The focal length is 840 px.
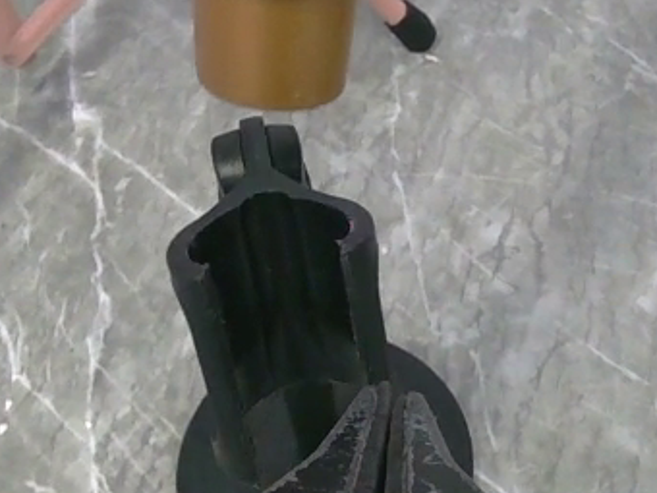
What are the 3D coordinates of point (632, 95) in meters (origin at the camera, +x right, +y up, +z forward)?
(0.161, 0.080, 0.431)

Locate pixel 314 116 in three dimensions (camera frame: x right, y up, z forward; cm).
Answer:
(-0.6, 6.6, 44.4)

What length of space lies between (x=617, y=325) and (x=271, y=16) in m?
0.27

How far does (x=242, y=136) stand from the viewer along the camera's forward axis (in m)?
0.17

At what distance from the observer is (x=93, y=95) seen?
46.8 cm

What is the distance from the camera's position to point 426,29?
0.46m

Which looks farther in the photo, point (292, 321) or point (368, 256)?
point (292, 321)

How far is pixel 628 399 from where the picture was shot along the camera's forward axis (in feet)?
1.09

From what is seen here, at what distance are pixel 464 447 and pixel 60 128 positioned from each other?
271 mm

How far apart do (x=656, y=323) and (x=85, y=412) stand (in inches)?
9.71

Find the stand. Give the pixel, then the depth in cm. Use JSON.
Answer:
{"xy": [279, 279], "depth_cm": 17.5}

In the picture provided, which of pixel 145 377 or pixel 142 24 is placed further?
pixel 142 24

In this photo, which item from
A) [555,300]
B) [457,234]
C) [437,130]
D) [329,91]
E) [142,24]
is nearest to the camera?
[329,91]

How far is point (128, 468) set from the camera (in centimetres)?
34.1

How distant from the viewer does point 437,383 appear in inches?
13.37

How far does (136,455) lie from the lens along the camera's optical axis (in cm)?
34.4

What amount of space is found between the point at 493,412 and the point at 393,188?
0.13 m

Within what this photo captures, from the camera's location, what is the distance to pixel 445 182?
410mm
